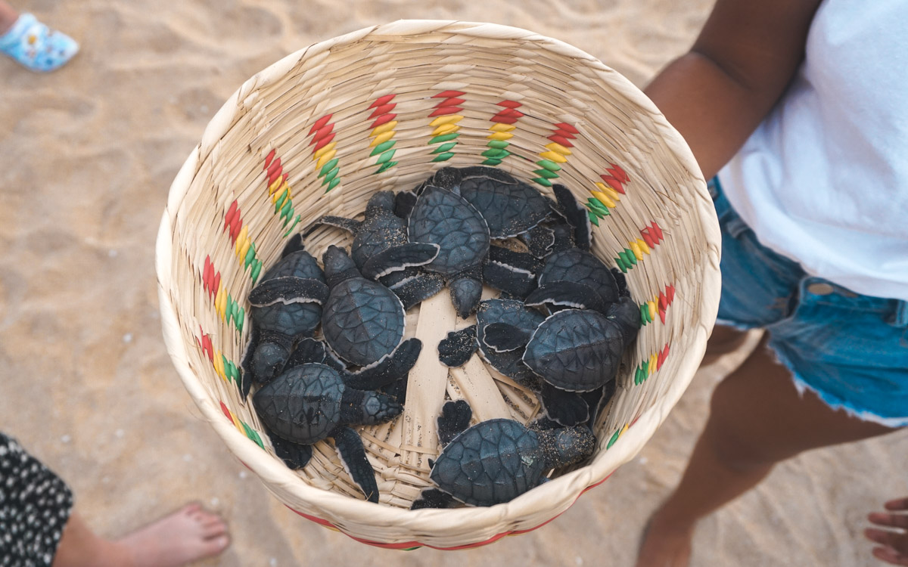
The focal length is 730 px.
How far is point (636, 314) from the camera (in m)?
0.322
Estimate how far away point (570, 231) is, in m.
0.355
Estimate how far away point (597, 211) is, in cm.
34.9
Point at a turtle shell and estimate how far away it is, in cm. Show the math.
Position in the image: (489, 463)
Edge pixels: (431, 479), (541, 449)
Size in pixels = √((541 − 431)² + (479 − 449)²) = 114 px
Actual size ≈ 4.5 cm
Distance from the camera = focal length × actual size ÷ size in pixels = 730 × 4.5 ÷ 114 = 28.8 cm
